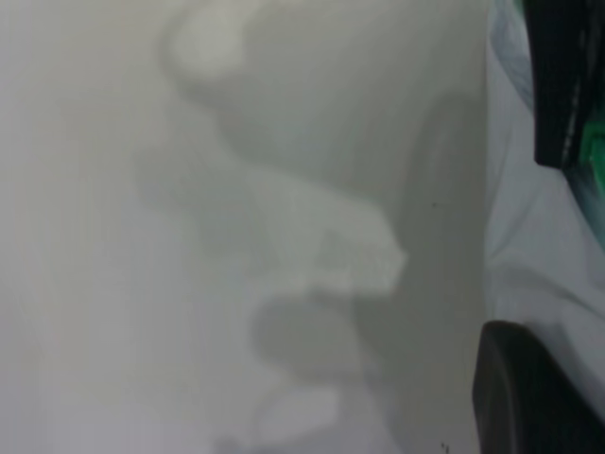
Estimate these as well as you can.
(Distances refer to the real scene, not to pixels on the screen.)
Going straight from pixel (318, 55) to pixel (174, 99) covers 0.06 m.
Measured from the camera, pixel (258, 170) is 0.21 m away.
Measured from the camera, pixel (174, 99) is 0.22 m away.
